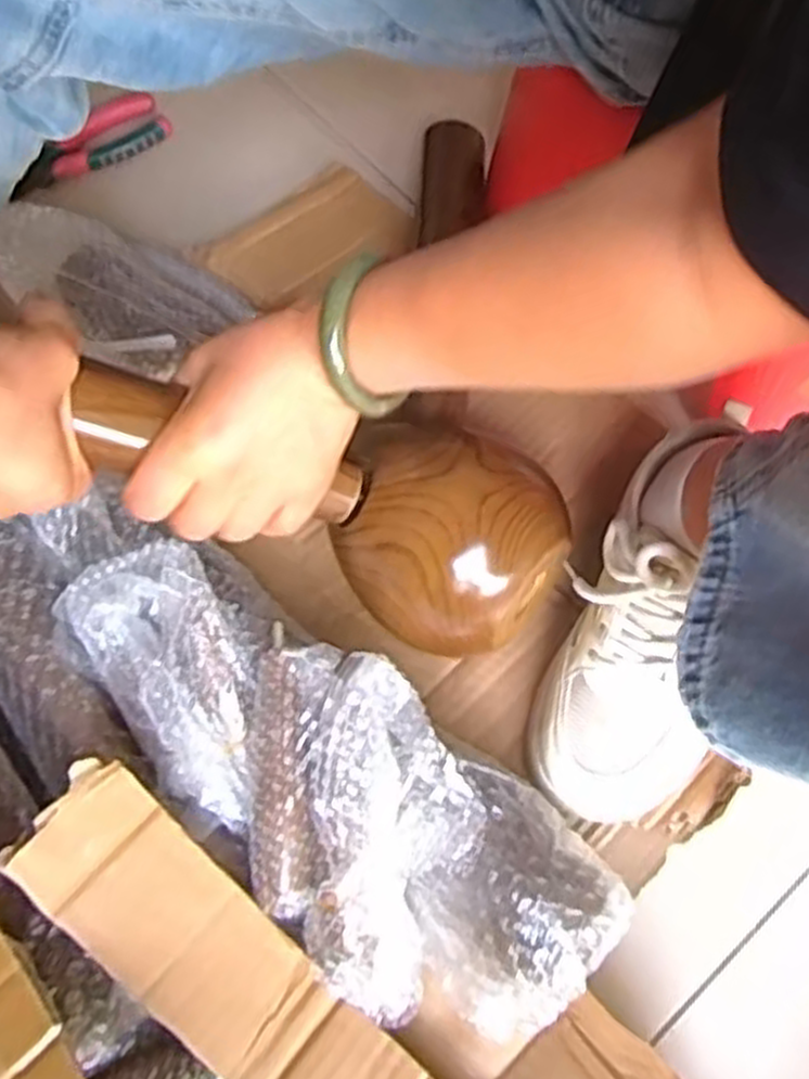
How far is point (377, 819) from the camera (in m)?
0.402
